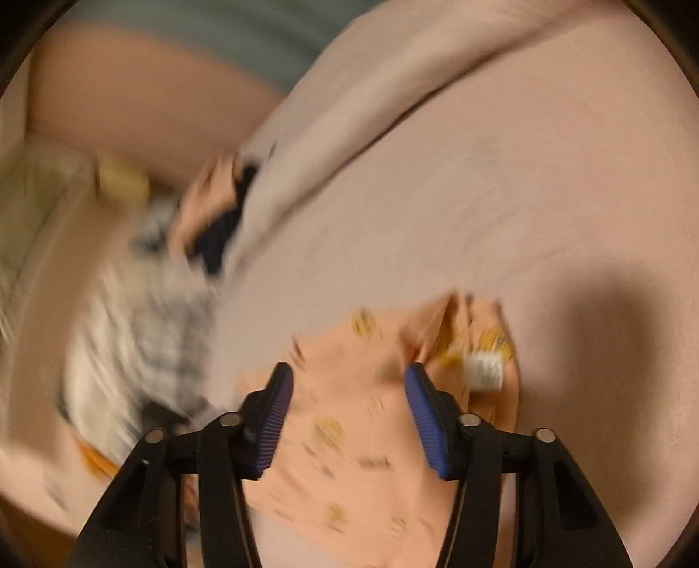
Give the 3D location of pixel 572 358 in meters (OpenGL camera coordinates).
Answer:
(0.109, -0.026, -0.101)

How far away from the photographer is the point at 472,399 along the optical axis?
0.13 metres

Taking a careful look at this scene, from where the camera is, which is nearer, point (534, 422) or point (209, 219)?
point (534, 422)

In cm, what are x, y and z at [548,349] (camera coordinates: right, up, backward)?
(10.0, -2.3, -11.2)

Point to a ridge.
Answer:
(350, 131)

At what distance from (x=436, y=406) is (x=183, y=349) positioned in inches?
28.44

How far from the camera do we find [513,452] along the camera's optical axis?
0.06 meters

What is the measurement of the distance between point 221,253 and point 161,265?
403 mm

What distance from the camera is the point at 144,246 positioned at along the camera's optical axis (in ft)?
2.52

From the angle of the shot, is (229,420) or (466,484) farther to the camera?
(229,420)

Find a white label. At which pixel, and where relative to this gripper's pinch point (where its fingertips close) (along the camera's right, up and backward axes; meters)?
(483,371), offset (0.067, 0.002, 0.001)

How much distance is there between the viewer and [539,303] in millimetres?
123

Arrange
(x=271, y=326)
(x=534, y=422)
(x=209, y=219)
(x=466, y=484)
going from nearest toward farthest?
(x=466, y=484)
(x=534, y=422)
(x=271, y=326)
(x=209, y=219)

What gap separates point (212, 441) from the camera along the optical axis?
6.4 cm

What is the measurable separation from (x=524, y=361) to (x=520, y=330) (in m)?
0.02

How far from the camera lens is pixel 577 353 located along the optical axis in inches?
3.90

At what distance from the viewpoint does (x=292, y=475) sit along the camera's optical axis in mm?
206

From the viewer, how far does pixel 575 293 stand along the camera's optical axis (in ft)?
0.35

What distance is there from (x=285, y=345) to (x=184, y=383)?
0.51m
